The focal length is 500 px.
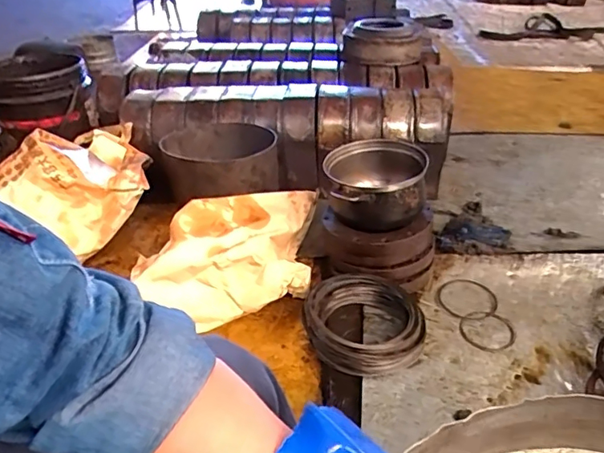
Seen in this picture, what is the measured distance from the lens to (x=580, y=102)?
5.610ft

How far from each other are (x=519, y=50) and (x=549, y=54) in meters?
0.18

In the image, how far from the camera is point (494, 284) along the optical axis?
1015 millimetres

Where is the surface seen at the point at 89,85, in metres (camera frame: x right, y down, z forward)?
(-0.588, -0.394, 1.504)

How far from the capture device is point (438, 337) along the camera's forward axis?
92.0 centimetres

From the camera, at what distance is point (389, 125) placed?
4.166 feet

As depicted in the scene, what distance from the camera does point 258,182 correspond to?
3.598 ft

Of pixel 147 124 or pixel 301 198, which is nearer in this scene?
pixel 301 198

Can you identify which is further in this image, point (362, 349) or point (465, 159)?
point (465, 159)

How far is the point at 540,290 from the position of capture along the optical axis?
999mm

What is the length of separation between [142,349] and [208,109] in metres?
1.09

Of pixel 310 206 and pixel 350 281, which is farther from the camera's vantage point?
pixel 310 206

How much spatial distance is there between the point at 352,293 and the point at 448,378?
0.24 m

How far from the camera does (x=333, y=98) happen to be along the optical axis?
129.7 centimetres

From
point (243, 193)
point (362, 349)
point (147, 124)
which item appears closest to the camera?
point (362, 349)

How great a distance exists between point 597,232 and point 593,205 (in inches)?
4.81

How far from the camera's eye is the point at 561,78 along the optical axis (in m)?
1.84

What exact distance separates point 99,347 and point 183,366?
0.05 metres

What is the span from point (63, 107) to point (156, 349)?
50.95 inches

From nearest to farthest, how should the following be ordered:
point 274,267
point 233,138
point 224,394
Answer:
point 224,394 → point 274,267 → point 233,138

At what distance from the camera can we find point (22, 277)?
0.26m

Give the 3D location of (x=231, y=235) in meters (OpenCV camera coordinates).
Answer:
(-0.133, 0.018, 0.994)

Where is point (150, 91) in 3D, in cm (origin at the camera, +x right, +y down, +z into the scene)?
(-42.1, -38.1, 149.3)
